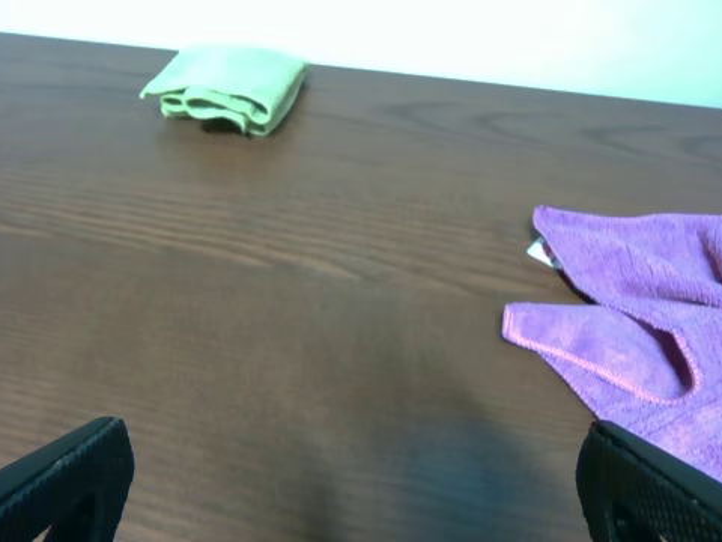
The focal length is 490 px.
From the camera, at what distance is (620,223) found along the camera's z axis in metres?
0.366

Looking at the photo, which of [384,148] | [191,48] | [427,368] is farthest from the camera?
[191,48]

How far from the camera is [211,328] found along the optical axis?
0.287 metres

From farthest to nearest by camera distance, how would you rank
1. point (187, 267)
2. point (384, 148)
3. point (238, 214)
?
point (384, 148), point (238, 214), point (187, 267)

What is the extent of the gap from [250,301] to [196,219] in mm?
96

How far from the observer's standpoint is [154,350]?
0.274 meters

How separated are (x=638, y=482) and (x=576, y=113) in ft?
1.725

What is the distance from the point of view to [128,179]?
15.40 inches

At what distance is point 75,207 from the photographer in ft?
1.186

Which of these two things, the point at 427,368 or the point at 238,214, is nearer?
the point at 427,368

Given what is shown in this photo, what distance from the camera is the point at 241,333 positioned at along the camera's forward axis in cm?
28.6

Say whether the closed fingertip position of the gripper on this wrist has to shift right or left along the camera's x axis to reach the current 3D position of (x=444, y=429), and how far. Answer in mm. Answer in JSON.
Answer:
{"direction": "right", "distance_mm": 45}

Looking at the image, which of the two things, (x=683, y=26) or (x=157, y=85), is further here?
(x=683, y=26)

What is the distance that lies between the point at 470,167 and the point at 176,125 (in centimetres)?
27.6

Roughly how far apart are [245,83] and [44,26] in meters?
0.360

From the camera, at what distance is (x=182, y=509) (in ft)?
0.703

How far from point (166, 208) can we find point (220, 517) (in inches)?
9.25

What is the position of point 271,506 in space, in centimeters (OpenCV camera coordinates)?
(-4.0, 10.6, 21.8)

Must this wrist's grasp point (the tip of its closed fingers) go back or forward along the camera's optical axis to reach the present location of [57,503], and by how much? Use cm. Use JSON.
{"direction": "back", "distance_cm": 2.3}

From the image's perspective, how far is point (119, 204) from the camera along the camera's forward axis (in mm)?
368

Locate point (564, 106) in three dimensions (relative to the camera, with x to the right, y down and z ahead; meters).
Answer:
(0.223, -0.180, 0.536)

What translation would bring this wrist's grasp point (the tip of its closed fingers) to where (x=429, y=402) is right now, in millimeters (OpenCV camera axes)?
(39, 36, 166)

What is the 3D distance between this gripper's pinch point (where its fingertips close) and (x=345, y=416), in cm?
16.2

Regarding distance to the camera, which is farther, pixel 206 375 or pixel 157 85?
pixel 157 85

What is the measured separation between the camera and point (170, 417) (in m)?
0.245

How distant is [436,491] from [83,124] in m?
0.442

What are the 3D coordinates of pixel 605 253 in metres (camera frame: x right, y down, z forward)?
(0.164, -0.012, 0.330)
